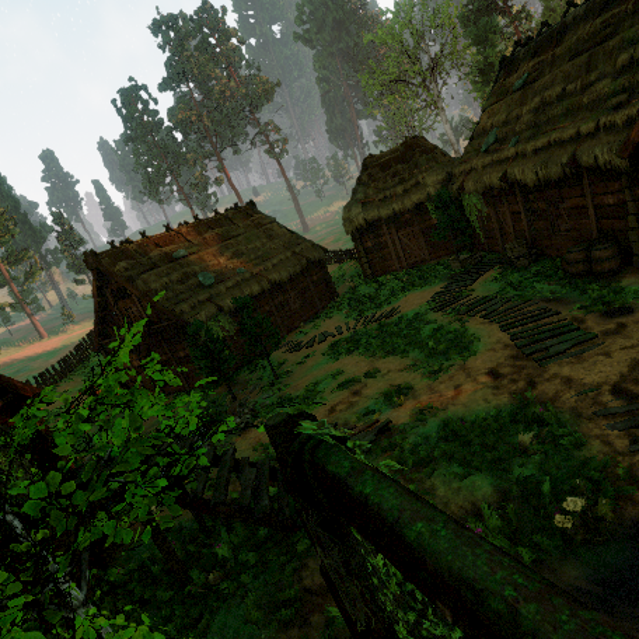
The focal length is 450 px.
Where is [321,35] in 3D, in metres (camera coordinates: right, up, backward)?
(0.50, 46.60, -80.44)

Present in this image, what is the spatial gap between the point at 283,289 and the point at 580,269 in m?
16.7

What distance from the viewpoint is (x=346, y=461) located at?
2.17 meters

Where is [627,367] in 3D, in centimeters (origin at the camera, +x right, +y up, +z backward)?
(564, -92, -802)

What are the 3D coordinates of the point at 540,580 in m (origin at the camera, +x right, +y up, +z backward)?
(0.63, -0.75, -1.20)

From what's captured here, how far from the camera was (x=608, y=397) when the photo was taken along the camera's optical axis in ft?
24.8

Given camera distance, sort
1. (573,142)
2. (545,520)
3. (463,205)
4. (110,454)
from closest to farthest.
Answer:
(110,454), (545,520), (573,142), (463,205)

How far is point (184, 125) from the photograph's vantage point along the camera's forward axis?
71.4m

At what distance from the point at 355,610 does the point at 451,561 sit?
1775mm

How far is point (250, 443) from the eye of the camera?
12967mm

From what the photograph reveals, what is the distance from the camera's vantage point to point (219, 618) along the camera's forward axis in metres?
5.99

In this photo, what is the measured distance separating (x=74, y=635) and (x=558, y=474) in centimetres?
590

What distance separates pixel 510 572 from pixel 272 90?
81283mm

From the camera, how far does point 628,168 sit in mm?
11952

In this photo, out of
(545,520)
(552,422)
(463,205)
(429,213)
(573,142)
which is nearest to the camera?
(545,520)

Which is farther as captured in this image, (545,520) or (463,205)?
(463,205)

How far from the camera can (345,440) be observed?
2.47 meters

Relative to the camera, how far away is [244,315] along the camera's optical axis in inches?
671

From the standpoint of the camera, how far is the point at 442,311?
52.8ft

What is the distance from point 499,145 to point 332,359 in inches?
453

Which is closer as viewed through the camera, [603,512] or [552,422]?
[603,512]

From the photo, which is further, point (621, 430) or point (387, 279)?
point (387, 279)

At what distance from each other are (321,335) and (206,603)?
51.6 feet
